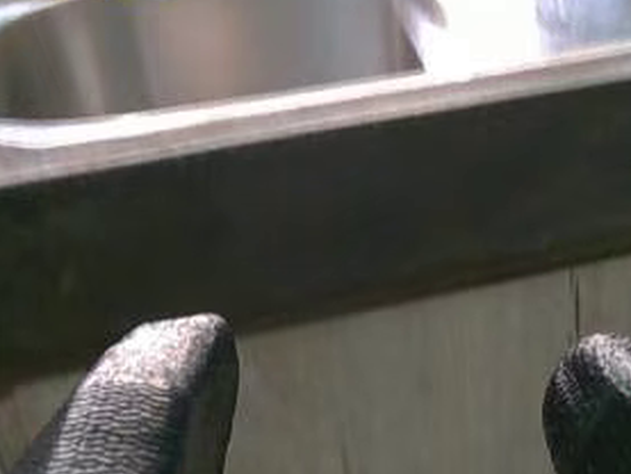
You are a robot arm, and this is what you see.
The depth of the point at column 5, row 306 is 14.0 inches.
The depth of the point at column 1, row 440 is 15.7 inches.
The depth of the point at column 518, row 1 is 29.8 inches.
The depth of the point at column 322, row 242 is 14.8 inches.
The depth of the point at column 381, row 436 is 17.4 inches.
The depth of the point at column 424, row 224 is 15.1 inches.
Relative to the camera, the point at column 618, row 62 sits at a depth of 15.5 inches.
